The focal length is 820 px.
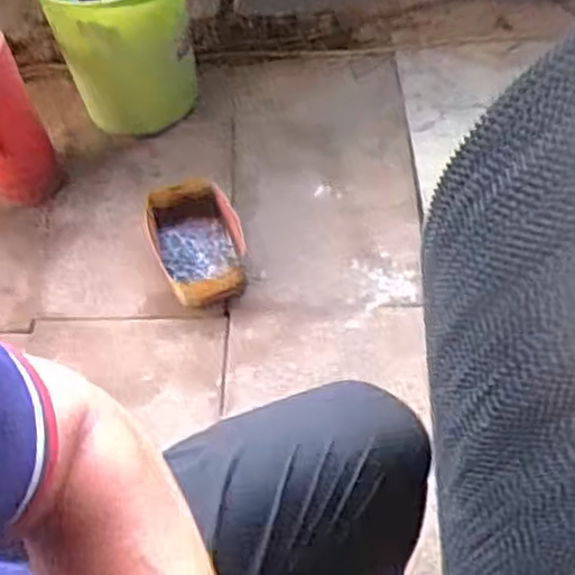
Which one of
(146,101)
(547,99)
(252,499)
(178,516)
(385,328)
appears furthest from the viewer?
(146,101)

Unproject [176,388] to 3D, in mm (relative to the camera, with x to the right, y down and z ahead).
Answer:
(-146, 132, 1080)

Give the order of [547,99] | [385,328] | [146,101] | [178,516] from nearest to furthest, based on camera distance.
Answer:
1. [178,516]
2. [547,99]
3. [385,328]
4. [146,101]

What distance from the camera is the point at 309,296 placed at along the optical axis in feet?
3.727

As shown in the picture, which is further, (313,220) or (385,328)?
(313,220)

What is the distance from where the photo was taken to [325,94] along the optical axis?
1356 millimetres

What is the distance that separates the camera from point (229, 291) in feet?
3.688

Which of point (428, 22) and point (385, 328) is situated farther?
point (428, 22)

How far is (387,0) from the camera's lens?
1.365 m

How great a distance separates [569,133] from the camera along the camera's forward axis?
51.3 cm

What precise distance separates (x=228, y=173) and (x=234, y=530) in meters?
0.713

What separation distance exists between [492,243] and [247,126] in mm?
857

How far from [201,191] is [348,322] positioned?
288 millimetres

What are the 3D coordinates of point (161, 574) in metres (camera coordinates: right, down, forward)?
(-0.059, 0.135, 0.393)

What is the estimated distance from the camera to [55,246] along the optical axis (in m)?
1.200

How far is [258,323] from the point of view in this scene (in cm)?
110.7

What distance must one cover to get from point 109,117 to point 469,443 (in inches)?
35.24

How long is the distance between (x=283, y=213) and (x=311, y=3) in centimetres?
38.8

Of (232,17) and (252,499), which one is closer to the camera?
(252,499)

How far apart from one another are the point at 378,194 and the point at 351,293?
0.585ft

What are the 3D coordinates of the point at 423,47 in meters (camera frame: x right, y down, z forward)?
(0.228, -0.403, 1.371)

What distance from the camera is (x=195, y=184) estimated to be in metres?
1.189

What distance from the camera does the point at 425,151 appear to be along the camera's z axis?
3.984ft
